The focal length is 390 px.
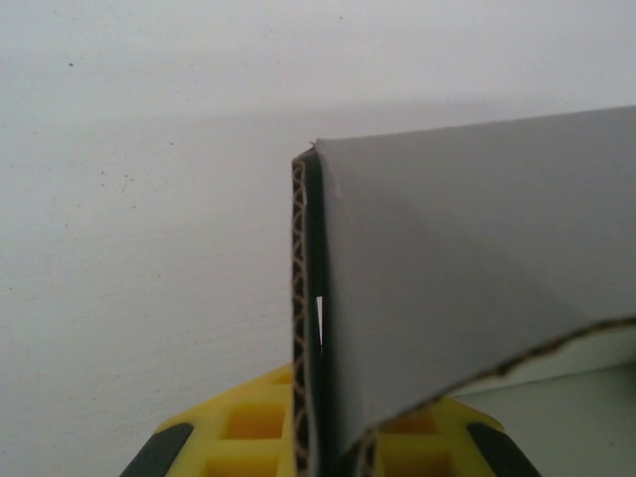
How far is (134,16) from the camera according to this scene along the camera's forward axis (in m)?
0.220

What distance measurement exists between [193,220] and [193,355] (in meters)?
0.061

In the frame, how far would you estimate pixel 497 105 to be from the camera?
27.6cm

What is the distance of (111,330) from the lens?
15.2cm

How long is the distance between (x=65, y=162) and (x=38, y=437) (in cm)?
11.2

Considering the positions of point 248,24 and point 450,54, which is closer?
point 248,24

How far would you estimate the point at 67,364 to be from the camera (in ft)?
0.471

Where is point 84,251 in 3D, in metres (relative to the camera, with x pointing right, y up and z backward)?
(-0.096, -0.006, -0.161)

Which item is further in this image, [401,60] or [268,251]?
[401,60]

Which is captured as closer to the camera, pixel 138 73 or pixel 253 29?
pixel 138 73

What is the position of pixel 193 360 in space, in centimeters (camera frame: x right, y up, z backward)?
(-4.9, -4.9, -15.6)

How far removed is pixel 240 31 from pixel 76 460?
0.232 m

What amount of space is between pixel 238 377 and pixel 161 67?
16.7 cm

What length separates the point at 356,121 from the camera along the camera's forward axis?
9.15 inches

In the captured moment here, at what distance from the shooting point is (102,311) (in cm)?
15.4

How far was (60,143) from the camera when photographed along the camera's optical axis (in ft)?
0.582

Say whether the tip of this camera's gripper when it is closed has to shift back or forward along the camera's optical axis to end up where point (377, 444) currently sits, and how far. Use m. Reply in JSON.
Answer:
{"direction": "back", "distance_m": 0.035}

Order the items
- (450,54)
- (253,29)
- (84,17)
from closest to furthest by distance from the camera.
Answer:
(84,17), (253,29), (450,54)

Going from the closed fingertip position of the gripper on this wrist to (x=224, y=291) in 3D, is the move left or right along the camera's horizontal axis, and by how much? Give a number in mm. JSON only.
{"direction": "left", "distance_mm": 42}

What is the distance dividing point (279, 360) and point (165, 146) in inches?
4.58

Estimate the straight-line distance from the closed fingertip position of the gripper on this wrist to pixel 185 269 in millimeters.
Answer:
99

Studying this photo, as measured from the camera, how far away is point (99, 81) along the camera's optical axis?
196mm

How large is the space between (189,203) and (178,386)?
0.081 meters

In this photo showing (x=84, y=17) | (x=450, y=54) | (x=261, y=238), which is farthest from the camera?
(x=450, y=54)

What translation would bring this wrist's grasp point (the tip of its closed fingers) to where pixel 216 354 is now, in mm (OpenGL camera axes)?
(-42, -13, -66)

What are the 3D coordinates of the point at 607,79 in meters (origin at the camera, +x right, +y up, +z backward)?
(0.250, 0.136, -0.330)

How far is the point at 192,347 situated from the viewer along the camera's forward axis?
158 mm
